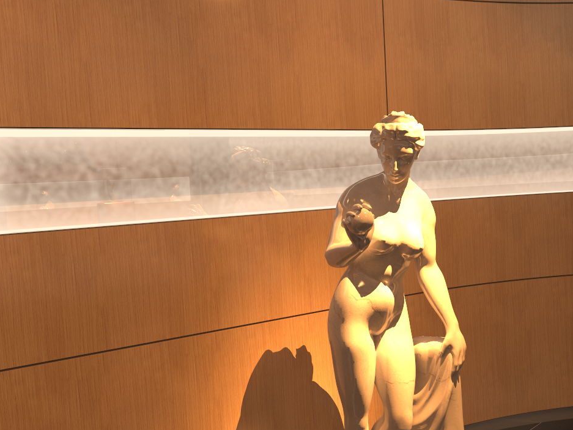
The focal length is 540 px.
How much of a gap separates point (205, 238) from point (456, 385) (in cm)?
123

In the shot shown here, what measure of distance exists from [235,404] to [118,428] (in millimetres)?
536

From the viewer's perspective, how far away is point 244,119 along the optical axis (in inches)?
99.6

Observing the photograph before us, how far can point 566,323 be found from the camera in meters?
3.41

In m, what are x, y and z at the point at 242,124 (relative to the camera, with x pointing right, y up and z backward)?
(-0.21, 0.42, -2.52)

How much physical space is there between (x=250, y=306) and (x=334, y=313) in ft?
1.74

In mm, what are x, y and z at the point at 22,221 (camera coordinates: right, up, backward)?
(-1018, -26, -2072)

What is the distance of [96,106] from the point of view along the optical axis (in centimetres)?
220

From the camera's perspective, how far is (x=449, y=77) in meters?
3.14

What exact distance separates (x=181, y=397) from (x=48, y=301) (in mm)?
722

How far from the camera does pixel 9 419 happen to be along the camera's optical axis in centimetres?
206

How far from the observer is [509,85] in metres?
3.27

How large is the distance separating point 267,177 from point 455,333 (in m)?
1.09

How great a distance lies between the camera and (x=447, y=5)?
312 cm

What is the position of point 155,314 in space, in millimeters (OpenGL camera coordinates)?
(-565, -428, -2334)

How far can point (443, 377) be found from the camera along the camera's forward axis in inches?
87.5

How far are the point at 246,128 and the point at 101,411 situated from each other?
1382 mm

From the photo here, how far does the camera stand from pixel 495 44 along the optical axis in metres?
3.24

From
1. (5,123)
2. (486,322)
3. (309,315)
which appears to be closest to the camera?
(5,123)

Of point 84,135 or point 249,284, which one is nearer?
point 84,135

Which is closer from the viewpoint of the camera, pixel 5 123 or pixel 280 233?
pixel 5 123

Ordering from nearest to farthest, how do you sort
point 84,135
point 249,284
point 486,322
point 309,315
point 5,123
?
1. point 5,123
2. point 84,135
3. point 249,284
4. point 309,315
5. point 486,322

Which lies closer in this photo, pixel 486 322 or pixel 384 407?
pixel 384 407
